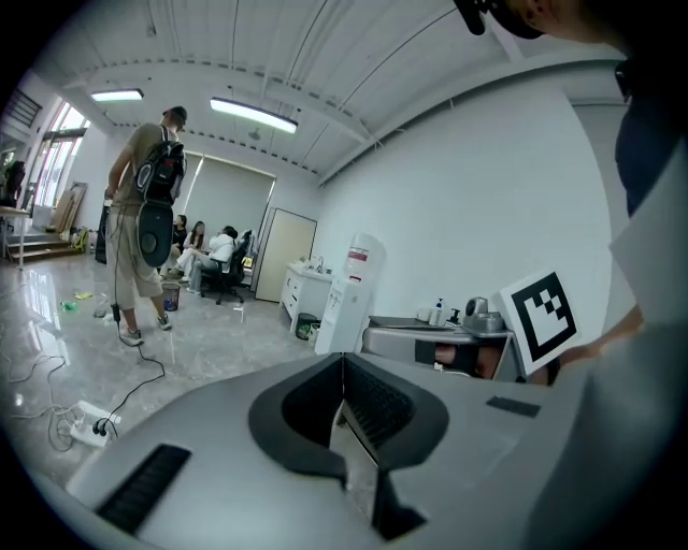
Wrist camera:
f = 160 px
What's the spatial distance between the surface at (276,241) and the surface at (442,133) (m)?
3.03 meters
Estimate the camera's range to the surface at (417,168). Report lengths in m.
1.31 meters
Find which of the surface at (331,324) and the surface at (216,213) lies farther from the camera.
the surface at (216,213)
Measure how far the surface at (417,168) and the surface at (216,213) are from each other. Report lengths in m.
3.67 meters
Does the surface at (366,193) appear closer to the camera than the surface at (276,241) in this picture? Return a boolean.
true
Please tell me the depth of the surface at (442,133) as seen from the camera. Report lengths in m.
1.08 meters
